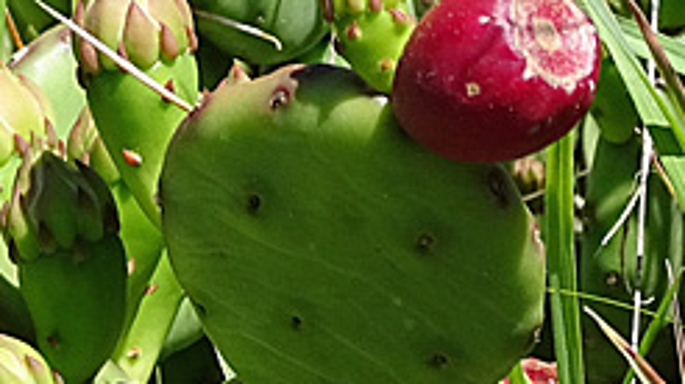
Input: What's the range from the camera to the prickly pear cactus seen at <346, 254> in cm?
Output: 52.1
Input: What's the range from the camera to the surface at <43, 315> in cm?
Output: 56.7
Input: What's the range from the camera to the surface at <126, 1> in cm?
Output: 56.6
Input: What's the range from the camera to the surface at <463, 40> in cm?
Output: 46.9
